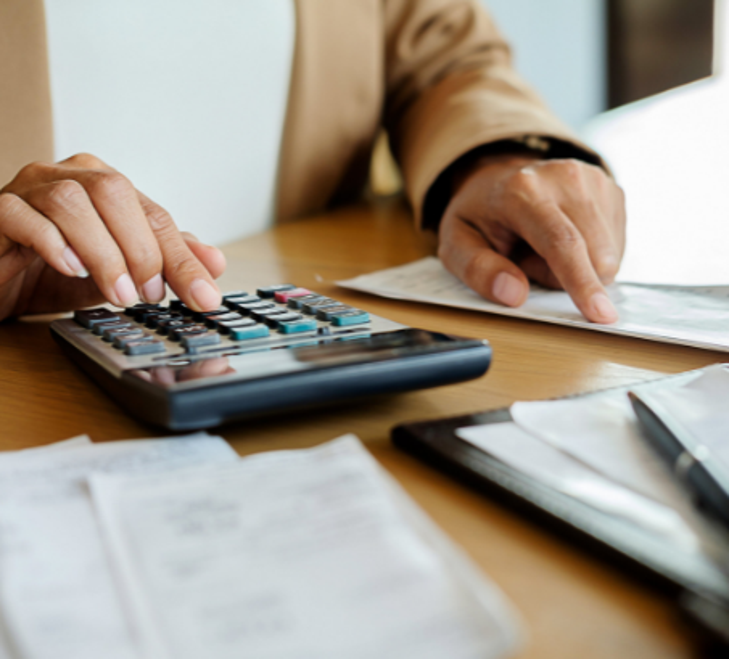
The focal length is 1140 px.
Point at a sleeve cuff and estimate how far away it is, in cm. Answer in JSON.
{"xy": [494, 148], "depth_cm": 75.8}
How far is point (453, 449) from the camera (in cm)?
36.7
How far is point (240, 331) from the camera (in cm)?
44.6
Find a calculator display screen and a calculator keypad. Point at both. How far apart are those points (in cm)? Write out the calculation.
Calculator display screen: at (296, 359), depth ≈ 41.0 cm
Calculator keypad: at (222, 320), depth ≈ 46.8 cm
Difference across the image ≈ 3.7 cm
Depth difference = 46.8 - 41.0 = 5.8 cm
Distance = √(difference across the image² + depth difference²) = √(3.7² + 5.8²) = 6.9 cm
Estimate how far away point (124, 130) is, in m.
0.770
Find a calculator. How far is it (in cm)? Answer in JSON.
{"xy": [256, 356], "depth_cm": 41.8}
